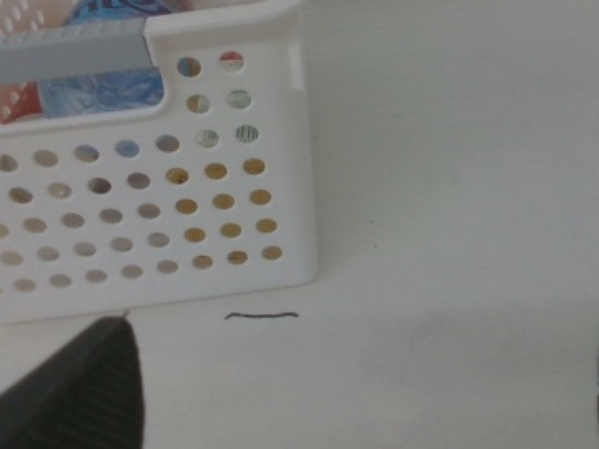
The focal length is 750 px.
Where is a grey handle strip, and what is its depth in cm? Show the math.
Position in the image: (30, 54)
Edge pixels: (31, 32), (38, 82)
Apparent size = √((38 - 31)² + (82 - 32)²) = 50 px
True size ≈ 1.6 cm
Depth = focal length · true size / apparent size = 750 · 1.6 / 50 = 24.0 cm
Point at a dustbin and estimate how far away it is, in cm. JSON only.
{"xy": [97, 205], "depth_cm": 30.1}
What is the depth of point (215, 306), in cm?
34.9
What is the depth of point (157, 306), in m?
0.352
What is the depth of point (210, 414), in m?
0.301
